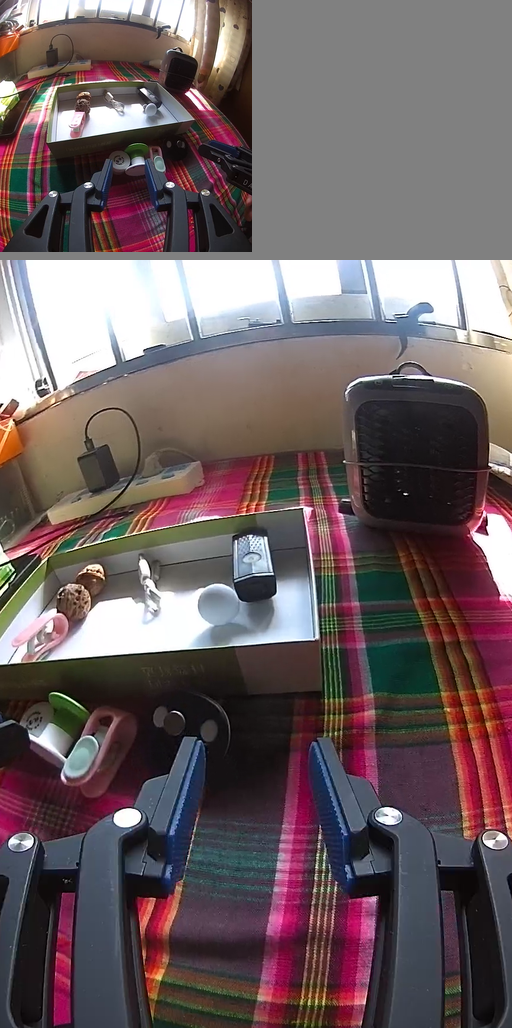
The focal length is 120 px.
Q: how far away is the small white jar at [119, 162] from the camera in this shot
Answer in inches. No need to be exact.
A: approximately 5 in
Q: Give the 3D distance separating the small white jar at [119, 162] and the mint cap at [159, 161]. Answer in inches. No need to be exact.
A: approximately 2 in
Q: Depth to the black disc at [175, 149], please. Answer in inches. No need to be exact.
A: approximately 7 in
